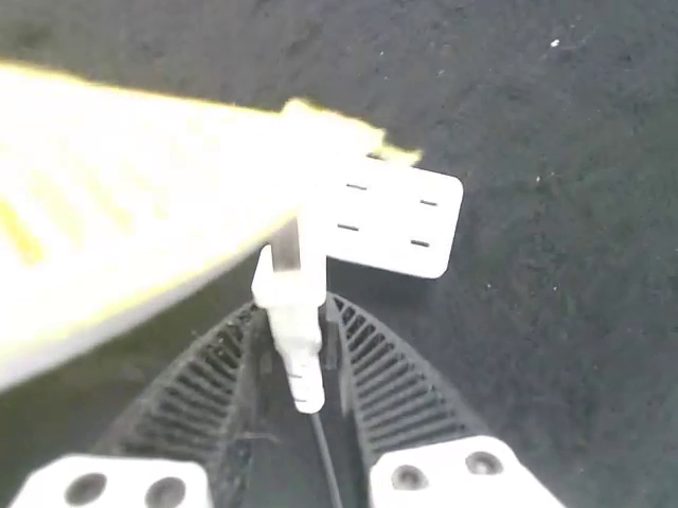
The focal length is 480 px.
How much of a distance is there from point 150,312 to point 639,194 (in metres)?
0.164

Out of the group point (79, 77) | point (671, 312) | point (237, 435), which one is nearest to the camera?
point (237, 435)

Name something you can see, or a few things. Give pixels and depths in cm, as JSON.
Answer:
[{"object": "white two-prong plug", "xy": [289, 303], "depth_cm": 10.6}]

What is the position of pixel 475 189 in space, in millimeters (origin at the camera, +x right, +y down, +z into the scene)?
(46, -19, 158)

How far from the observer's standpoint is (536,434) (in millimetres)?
159

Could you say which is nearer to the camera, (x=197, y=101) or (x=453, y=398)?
(x=453, y=398)

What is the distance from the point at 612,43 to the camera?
0.160 meters

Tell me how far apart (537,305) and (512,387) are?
0.093 feet

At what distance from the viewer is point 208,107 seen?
0.146 metres

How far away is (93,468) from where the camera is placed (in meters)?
0.071

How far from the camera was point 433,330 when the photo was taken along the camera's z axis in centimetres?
15.6

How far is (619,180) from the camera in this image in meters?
0.162

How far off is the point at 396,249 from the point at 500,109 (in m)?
0.067

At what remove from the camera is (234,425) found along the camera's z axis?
3.36 inches

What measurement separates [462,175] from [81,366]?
0.133 meters

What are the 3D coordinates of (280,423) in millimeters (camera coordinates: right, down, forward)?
(-17, 56, 151)

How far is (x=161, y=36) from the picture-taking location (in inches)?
5.63

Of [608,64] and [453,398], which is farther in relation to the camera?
[608,64]
